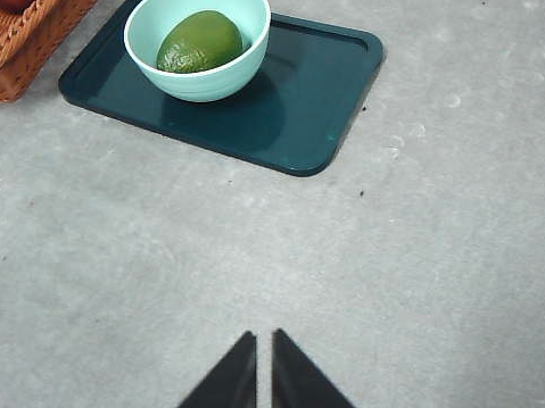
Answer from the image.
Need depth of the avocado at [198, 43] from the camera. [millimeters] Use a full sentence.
In this image, the depth of the avocado at [198, 43] is roughly 419 millimeters.
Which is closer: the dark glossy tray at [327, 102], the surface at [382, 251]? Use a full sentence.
Between the surface at [382, 251] and the dark glossy tray at [327, 102], the nearer to the camera turns out to be the surface at [382, 251].
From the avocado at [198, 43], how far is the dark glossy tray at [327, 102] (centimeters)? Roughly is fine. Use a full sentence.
The segment joining the avocado at [198, 43] and the dark glossy tray at [327, 102] has a length of 12 centimeters.
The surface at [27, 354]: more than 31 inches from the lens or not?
No
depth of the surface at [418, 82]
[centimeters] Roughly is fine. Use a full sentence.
Looking through the camera, the surface at [418, 82] is about 45 centimeters away.
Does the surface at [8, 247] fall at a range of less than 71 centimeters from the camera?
Yes
